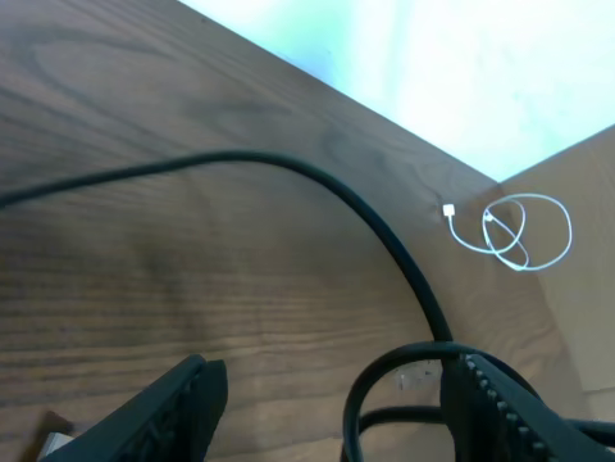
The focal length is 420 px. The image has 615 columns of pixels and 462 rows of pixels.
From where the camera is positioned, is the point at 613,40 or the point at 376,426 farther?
the point at 613,40

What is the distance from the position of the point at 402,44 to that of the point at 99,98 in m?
0.302

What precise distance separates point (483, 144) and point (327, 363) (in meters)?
0.518

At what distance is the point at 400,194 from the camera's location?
0.473 m

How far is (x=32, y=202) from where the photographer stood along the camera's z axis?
19.5 centimetres

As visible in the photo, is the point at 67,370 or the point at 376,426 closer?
the point at 67,370

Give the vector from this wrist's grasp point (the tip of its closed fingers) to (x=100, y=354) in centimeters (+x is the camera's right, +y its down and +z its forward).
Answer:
(-9.6, 2.1, 9.4)

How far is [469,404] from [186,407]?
61 mm

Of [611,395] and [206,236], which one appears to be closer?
[206,236]

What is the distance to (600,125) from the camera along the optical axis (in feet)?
2.228

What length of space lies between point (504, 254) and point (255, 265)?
531mm

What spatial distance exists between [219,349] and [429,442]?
20.3cm

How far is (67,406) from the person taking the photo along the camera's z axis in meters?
0.172

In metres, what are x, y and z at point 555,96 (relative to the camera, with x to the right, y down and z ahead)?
(0.354, -0.191, 0.567)

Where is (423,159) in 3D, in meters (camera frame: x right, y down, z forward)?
(0.162, -0.099, 0.571)

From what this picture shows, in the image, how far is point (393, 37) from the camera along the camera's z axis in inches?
16.13

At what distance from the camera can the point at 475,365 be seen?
8.7 cm

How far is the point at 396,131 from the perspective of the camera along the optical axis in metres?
0.542

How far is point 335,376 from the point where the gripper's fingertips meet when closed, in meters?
0.200

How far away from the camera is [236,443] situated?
0.215 metres

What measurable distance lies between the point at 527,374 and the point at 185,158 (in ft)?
1.672

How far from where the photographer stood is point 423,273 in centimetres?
43.3

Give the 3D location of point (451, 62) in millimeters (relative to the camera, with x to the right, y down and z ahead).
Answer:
(163, -190, 459)

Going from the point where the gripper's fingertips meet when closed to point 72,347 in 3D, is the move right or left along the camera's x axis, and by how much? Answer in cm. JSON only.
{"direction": "left", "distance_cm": 10.5}

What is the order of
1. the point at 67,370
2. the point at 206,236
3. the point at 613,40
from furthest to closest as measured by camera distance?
the point at 613,40 → the point at 206,236 → the point at 67,370

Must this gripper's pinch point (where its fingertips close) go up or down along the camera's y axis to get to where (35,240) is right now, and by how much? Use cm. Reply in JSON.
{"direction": "up", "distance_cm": 3.0}

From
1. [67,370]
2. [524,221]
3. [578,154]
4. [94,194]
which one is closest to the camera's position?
[67,370]
